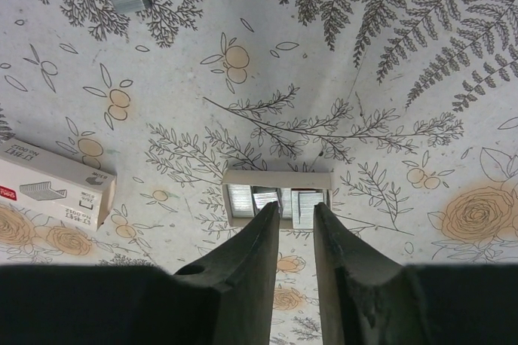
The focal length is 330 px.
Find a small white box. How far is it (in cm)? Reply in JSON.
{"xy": [44, 182], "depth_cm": 16.3}
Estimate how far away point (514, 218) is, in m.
0.18
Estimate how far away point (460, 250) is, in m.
0.20
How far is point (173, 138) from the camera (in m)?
0.16
